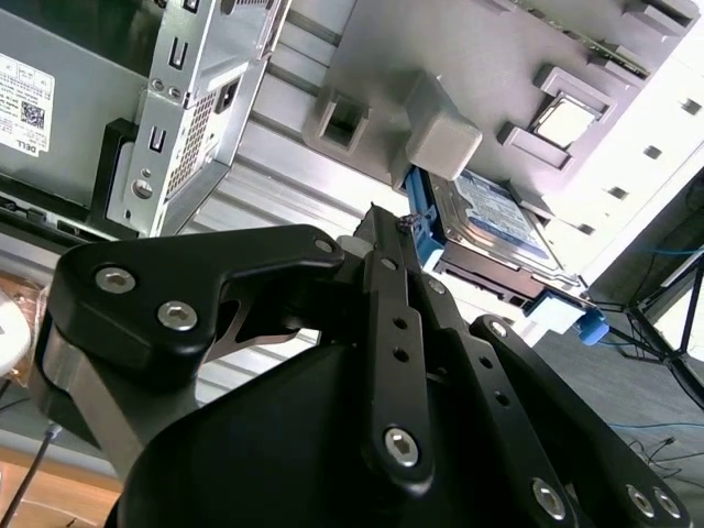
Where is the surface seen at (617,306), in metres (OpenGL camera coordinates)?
(0.861, -0.144, -1.392)

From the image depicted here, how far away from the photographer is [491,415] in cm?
7.7

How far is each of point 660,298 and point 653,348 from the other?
19.0 cm

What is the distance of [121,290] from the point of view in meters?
0.07

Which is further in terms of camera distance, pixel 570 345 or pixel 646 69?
pixel 570 345

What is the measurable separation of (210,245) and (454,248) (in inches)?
6.22

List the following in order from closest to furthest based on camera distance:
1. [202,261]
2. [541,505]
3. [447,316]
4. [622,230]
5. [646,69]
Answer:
1. [541,505]
2. [202,261]
3. [447,316]
4. [646,69]
5. [622,230]

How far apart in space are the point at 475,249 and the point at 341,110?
0.16 metres

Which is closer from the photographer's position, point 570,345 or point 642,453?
point 570,345

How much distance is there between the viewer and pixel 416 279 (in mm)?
126

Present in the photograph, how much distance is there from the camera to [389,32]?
1.014 feet

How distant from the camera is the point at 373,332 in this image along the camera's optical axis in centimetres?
8.6

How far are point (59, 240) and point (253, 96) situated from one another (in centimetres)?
17.7

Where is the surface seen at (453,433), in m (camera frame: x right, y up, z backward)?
(0.019, -0.032, -0.080)

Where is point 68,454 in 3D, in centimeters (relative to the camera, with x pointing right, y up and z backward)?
(-54.7, -37.5, -83.5)

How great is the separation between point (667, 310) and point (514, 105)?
4.142ft

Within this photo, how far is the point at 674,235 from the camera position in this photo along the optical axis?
4.183 ft

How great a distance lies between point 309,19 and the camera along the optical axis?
311mm

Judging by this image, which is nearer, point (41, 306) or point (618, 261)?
point (41, 306)

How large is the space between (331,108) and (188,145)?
100 mm

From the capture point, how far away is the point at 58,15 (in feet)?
0.65

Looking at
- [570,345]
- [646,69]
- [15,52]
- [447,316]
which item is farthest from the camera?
[570,345]

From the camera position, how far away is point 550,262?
0.26m
